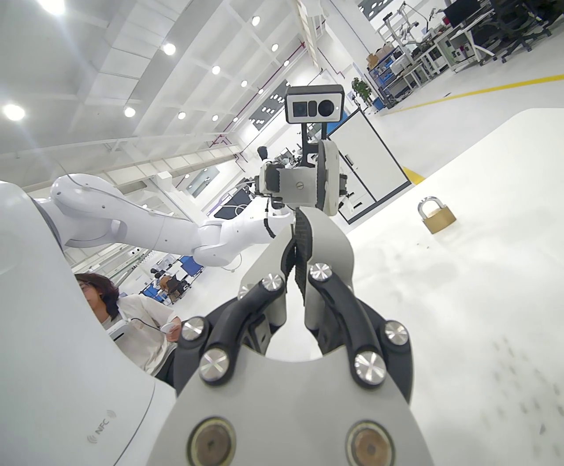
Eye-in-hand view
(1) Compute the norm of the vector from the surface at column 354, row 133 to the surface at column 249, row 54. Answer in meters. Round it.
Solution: 4.57
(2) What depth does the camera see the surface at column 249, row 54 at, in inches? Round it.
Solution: 200
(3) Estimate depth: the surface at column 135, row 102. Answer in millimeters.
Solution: 3734
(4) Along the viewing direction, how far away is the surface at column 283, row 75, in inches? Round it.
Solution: 240
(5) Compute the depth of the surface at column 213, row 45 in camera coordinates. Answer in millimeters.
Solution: 3956
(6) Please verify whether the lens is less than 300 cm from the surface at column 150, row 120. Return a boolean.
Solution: False
